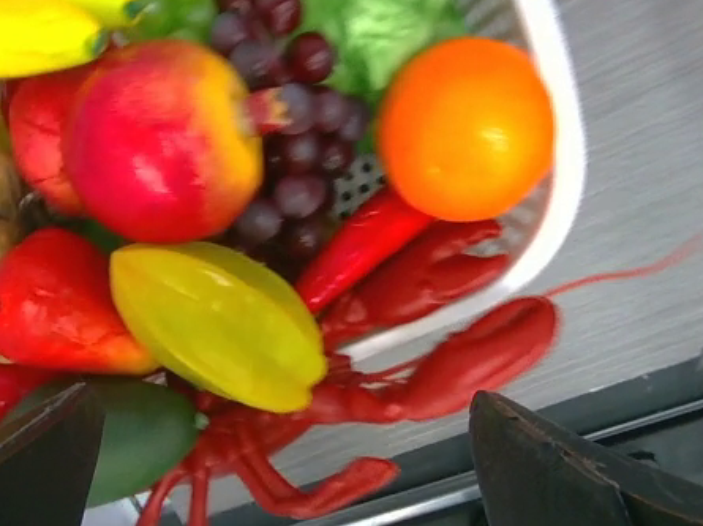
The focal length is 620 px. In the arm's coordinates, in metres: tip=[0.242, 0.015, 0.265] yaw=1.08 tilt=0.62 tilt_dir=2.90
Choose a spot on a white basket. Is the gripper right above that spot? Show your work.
White basket: at (506, 0)
Going straight down, the gripper lands at: (344, 275)
Gap right in the image ≈ 0.065 m
Gap up in the image ≈ 0.120 m
Image right, in the arm's axes = (cos(yaw), sin(yaw)) = (cos(1.08), sin(1.08)) = (0.471, 0.882)
Image up, in the arm's axes = (-sin(yaw), cos(yaw)) = (-0.882, 0.471)
Move = gap right * image right + gap up * image up = 0.065 * (0.471, 0.882) + 0.120 * (-0.882, 0.471) = (-0.075, 0.114) m
Goal = tip + move = (0.242, 0.015) + (-0.075, 0.114) = (0.167, 0.129) m
Distance to move = sqrt((-0.075)^2 + 0.114^2) = 0.136 m
Lined up (within 0.02 m)? 0.136 >= 0.02, so no
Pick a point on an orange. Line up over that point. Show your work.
Orange: at (466, 128)
Going straight down, the gripper lands at: (344, 275)
Gap right in the image ≈ 0.047 m
Gap up in the image ≈ 0.064 m
Image right, in the arm's axes = (cos(yaw), sin(yaw)) = (cos(1.08), sin(1.08)) = (0.471, 0.882)
Image up, in the arm's axes = (-sin(yaw), cos(yaw)) = (-0.882, 0.471)
Move = gap right * image right + gap up * image up = 0.047 * (0.471, 0.882) + 0.064 * (-0.882, 0.471) = (-0.034, 0.072) m
Goal = tip + move = (0.242, 0.015) + (-0.034, 0.072) = (0.208, 0.087) m
Distance to move = sqrt((-0.034)^2 + 0.072^2) = 0.080 m
Lined up to begin with (within 0.02 m)? 0.080 >= 0.02, so no
